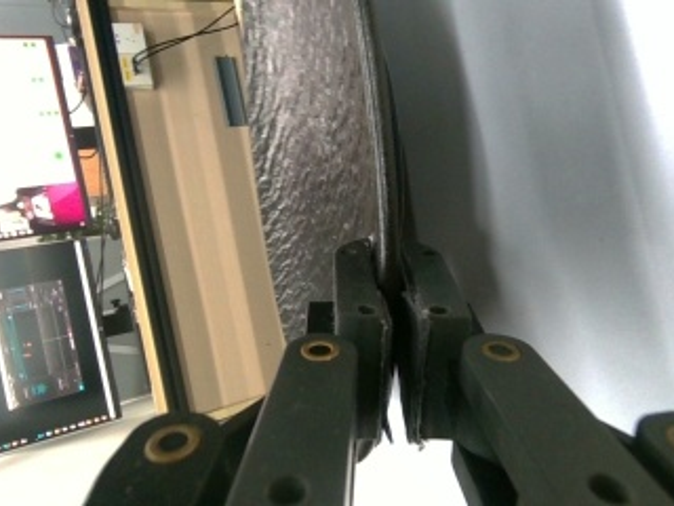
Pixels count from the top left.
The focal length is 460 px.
(1) Going by depth from the camera, is the surface at [76, 251] the nearer one relative to the surface at [464, 195]? Return a boolean.
Solution: false
(2) Going by depth from the camera, is the surface at [548, 321] the nearer one relative to the surface at [222, 207]? Return a boolean.
Solution: true
(3) Tell me how far it is between the surface at [76, 251] and the surface at [548, 321]. (in mm) No need to be exact.
Solution: They're about 1583 millimetres apart.
(4) distance from camera to the surface at [131, 24]? (in mm) No need to be exact.
Solution: The surface at [131, 24] sits about 1179 millimetres away.
(5) Can you estimate how far the surface at [57, 475] is from the surface at [464, 195]? (in mm) No need to be exact.
Solution: Somewhere around 1408 millimetres.
